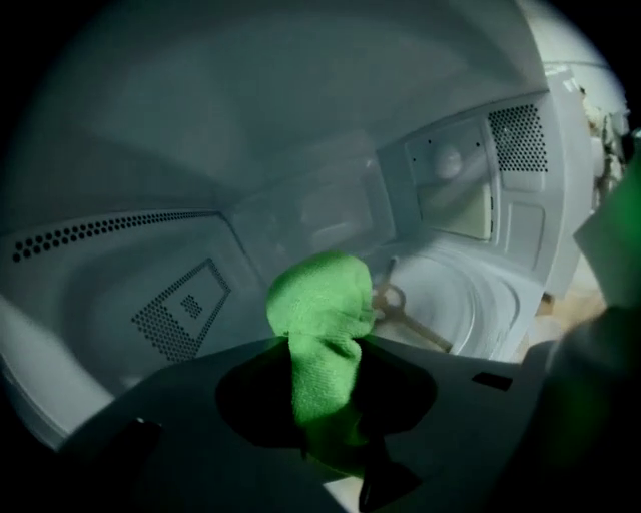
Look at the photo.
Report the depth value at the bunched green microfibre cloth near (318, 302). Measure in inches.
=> 3.3
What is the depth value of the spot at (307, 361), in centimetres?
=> 7.7
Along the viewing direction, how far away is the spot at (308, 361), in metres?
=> 0.077
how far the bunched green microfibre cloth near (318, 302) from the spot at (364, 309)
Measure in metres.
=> 0.028
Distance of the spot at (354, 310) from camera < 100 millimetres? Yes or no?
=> yes
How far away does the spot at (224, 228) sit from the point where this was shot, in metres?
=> 0.200
